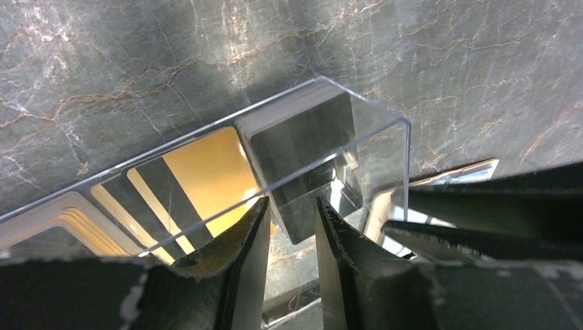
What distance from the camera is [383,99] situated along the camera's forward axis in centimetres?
19.0

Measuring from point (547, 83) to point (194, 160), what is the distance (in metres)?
0.312

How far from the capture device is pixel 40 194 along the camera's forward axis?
0.428 feet

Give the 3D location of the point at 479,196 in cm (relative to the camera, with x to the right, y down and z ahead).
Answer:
(7.9, 1.3, 12.7)

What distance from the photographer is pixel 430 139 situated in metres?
0.235

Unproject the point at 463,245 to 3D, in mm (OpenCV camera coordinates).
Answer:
(68, 32, 121)

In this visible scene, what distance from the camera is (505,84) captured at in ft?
0.792

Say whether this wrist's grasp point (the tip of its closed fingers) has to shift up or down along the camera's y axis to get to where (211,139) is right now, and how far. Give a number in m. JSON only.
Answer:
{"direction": "up", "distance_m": 0.032}

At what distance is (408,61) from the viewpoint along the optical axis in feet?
0.602

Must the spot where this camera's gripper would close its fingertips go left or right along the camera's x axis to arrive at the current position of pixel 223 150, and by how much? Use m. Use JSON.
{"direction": "left", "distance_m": 0.036}

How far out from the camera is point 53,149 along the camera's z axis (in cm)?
12.3

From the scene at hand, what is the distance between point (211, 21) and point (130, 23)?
1.20 inches

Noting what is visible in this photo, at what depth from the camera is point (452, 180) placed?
0.880ft

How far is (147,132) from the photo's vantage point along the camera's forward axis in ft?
0.449

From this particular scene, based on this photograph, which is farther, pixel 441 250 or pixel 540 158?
pixel 540 158

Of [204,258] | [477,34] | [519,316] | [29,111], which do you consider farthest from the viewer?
[477,34]

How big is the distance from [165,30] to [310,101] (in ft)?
0.241

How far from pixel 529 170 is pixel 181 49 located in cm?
40.4

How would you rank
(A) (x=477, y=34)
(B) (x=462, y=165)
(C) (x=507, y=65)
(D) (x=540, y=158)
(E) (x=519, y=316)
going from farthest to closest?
(D) (x=540, y=158)
(B) (x=462, y=165)
(C) (x=507, y=65)
(A) (x=477, y=34)
(E) (x=519, y=316)

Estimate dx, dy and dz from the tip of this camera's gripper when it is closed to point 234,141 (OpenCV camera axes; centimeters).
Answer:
(-3.0, -3.2, 0.8)

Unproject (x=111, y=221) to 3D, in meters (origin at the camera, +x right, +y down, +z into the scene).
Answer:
(-0.096, 0.029, 0.153)

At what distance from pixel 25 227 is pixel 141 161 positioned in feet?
0.191

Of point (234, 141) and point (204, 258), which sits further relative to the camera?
point (234, 141)

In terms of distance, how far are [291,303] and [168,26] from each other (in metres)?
0.246

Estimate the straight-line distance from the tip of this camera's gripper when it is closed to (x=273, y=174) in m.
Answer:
0.025

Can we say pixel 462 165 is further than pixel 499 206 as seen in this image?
Yes

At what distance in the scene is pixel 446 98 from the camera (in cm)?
21.7
